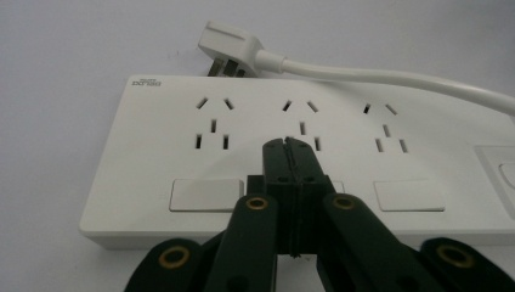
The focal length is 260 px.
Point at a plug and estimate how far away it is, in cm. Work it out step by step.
Location: (230, 45)
Opposite edges: (198, 44), (281, 67)
Size in the image = √((281 - 198)² + (67 - 44)²) = 86 px
Real size ≈ 5.1 cm
Distance = focal length × real size / size in the image = 260 × 5.1 / 86 = 15.4 cm
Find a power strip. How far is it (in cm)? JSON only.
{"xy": [413, 147], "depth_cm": 13.1}
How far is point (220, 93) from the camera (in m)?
0.14
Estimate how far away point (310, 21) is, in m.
0.22
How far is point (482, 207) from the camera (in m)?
0.12
